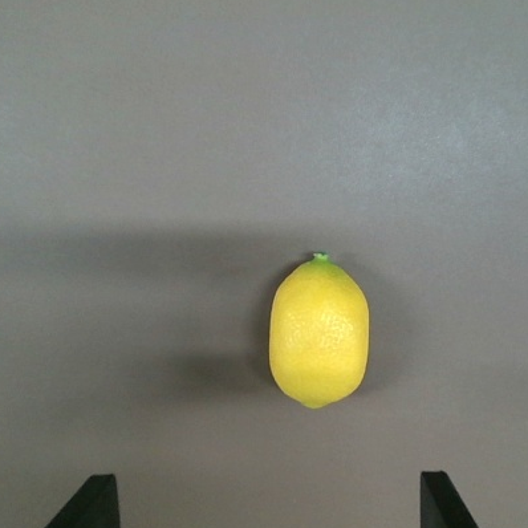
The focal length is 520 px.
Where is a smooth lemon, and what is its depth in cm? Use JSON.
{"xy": [320, 332], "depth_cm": 28.9}
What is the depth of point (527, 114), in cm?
31.1
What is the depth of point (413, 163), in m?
0.320
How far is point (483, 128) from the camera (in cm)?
31.4
